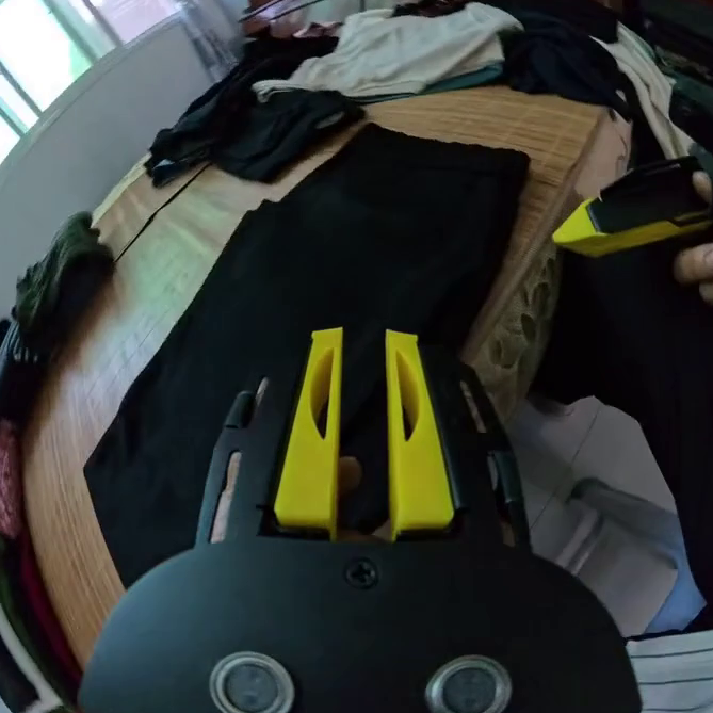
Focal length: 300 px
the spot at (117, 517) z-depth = 25.6 cm
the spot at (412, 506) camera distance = 6.5 cm
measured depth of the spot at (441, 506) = 6.5 cm
